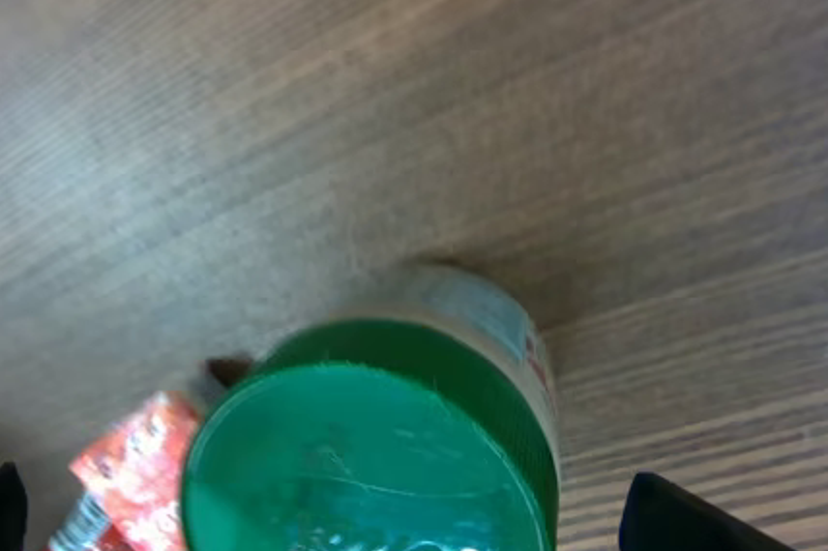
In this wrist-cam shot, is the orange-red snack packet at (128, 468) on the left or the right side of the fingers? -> left
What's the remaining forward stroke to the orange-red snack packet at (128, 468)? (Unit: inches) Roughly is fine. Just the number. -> 3
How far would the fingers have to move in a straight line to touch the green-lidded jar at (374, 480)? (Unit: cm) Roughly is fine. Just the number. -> 1
